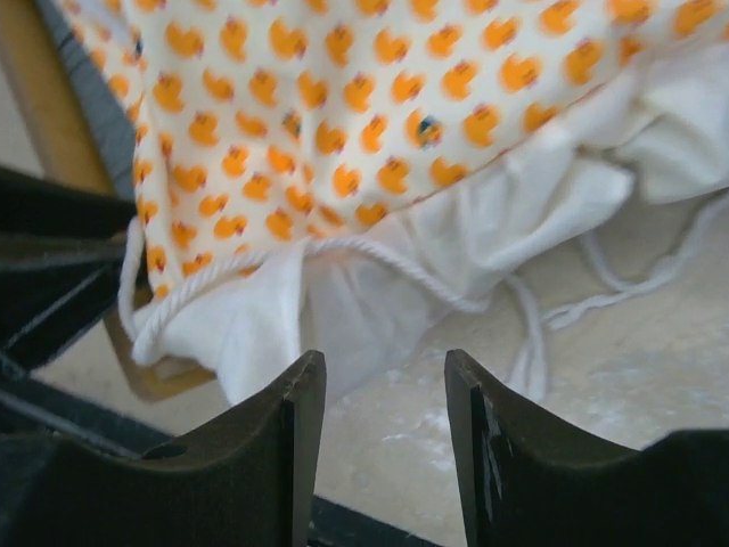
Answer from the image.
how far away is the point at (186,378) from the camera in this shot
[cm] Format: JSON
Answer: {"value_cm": 29.7}
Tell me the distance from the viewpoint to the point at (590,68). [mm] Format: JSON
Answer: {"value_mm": 183}
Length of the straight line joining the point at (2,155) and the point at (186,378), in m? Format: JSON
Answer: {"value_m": 0.295}
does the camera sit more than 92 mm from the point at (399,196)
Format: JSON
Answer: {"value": true}
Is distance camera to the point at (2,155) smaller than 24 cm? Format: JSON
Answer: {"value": false}
